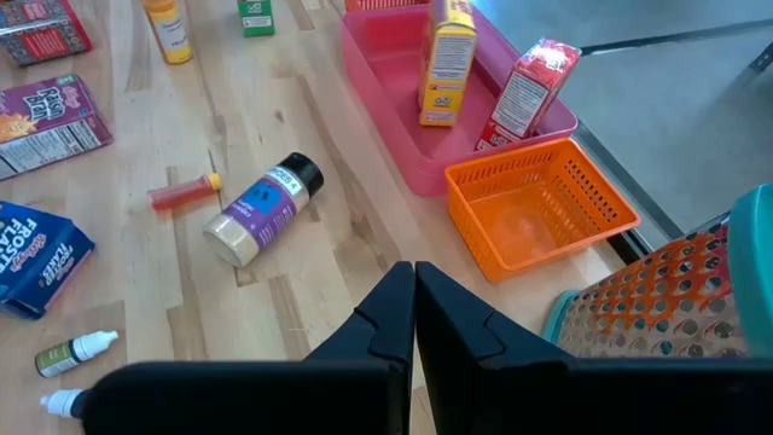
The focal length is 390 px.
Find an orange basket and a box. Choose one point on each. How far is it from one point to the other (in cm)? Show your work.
Orange basket: at (535, 203), depth ≈ 42.4 cm
Box: at (52, 125), depth ≈ 36.4 cm
Gap across the image ≈ 48.1 cm
Depth gap = 42.4 - 36.4 = 6.0 cm
Total distance = √(gap across the image² + depth gap²) = √(48.1² + 6.0²) = 48.5 cm
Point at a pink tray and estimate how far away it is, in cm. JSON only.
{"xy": [382, 32], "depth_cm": 51.1}
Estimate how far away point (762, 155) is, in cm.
188.1
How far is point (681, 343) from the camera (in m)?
0.201
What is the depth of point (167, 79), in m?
0.473
